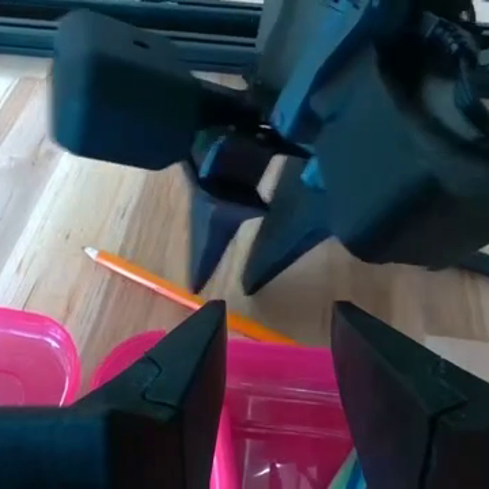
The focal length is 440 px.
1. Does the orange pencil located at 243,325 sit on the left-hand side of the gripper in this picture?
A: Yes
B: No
A
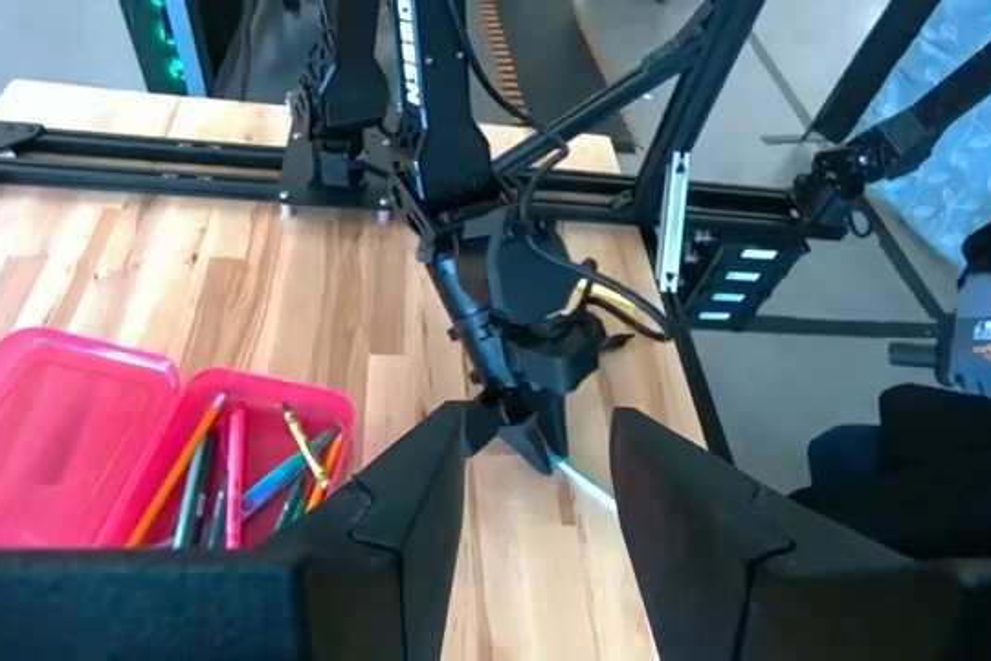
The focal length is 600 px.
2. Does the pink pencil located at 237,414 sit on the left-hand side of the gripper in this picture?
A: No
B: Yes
B
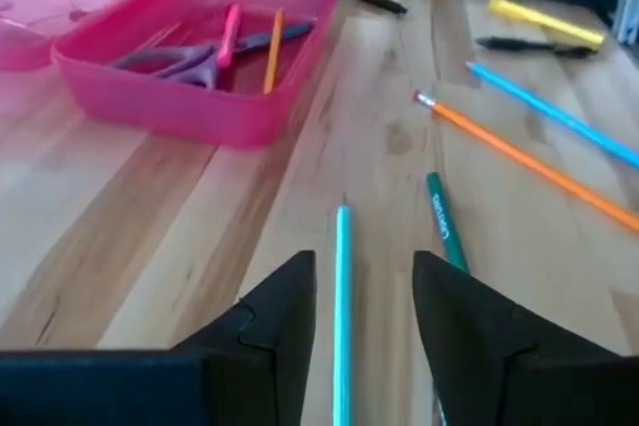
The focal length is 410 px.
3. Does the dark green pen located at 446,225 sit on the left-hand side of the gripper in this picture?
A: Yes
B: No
B
